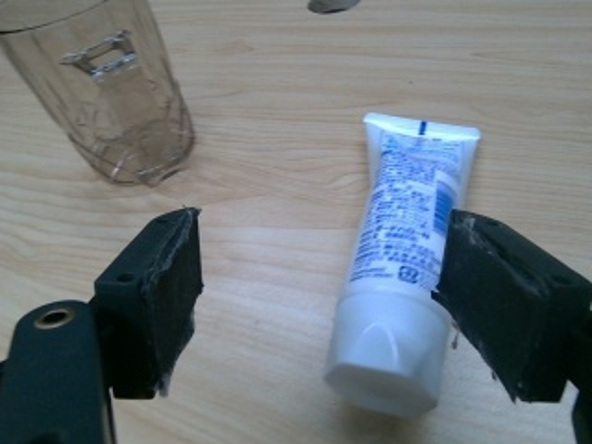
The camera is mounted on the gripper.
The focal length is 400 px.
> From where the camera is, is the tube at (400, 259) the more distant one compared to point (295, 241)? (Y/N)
N.
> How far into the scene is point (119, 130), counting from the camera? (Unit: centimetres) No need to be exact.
22 cm, roughly.
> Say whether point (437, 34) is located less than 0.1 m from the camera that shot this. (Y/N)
N.
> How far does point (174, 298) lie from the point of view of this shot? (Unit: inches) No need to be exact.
Depth: 3 in.
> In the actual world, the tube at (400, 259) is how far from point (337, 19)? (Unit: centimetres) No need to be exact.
About 28 cm.
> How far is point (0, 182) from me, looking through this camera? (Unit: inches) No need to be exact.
11 in or so.
